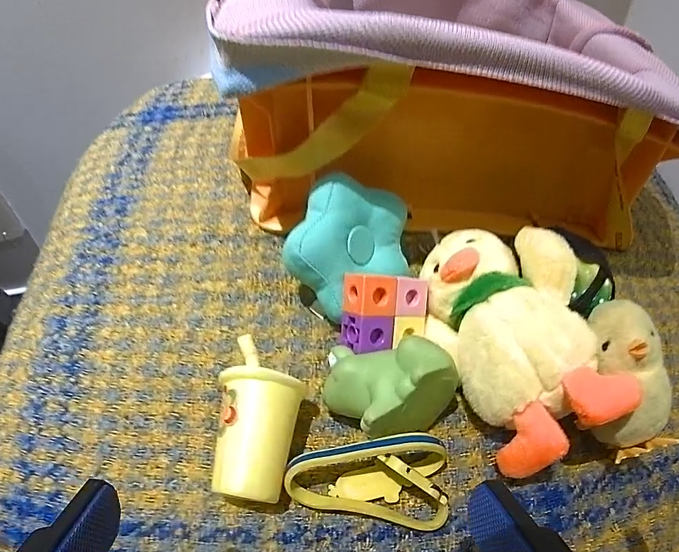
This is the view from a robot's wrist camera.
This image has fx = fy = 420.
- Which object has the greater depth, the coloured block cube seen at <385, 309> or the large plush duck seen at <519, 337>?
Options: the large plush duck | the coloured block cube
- the coloured block cube
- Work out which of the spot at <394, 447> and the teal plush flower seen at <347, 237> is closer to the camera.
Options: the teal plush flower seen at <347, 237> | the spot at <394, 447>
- the spot at <394, 447>
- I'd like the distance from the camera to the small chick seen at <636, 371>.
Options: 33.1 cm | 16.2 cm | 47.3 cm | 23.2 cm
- 16.2 cm
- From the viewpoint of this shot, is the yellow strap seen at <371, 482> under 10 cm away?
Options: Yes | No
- No
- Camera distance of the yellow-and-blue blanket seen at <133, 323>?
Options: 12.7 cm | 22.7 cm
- 22.7 cm
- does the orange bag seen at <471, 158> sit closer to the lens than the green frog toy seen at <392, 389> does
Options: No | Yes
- No
